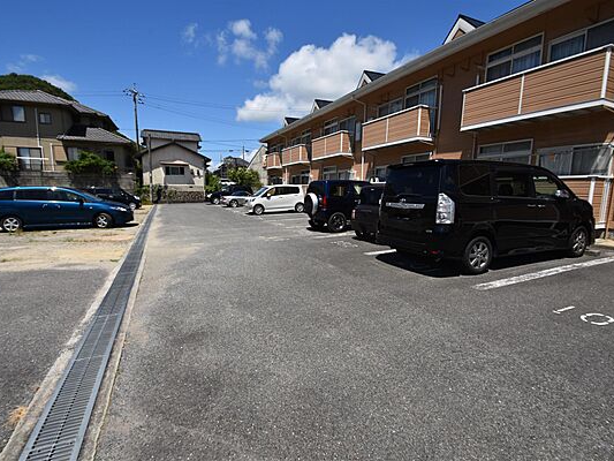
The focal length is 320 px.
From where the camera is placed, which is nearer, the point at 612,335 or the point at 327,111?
the point at 612,335

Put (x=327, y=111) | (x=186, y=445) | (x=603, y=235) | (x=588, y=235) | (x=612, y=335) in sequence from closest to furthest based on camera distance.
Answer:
1. (x=186, y=445)
2. (x=612, y=335)
3. (x=588, y=235)
4. (x=603, y=235)
5. (x=327, y=111)

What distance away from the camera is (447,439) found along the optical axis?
1904 mm

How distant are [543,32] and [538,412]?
11.0m

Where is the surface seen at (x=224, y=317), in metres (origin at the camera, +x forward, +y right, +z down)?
(3.78, -0.98, 1.03)

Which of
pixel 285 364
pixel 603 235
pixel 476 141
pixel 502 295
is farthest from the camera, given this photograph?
pixel 476 141

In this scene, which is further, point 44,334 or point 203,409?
point 44,334

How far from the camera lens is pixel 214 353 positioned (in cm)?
296

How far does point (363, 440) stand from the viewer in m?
1.90

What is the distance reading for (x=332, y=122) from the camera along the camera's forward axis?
2101cm

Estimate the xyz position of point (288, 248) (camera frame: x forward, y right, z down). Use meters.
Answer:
(7.93, -0.45, 0.44)

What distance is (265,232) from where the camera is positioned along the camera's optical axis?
10866mm

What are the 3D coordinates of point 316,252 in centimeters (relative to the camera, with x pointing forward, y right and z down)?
(731, 22, 51)

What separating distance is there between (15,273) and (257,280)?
4367mm

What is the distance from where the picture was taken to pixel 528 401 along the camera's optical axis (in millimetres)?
2254

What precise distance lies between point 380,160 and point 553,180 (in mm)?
10053

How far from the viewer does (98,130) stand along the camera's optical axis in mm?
32491

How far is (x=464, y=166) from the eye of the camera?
16.9 feet

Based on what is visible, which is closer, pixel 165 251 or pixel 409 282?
pixel 409 282

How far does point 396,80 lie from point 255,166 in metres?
47.2

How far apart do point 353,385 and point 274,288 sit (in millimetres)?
2535

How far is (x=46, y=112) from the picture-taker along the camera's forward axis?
29.3 m

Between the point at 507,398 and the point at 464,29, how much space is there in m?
14.3
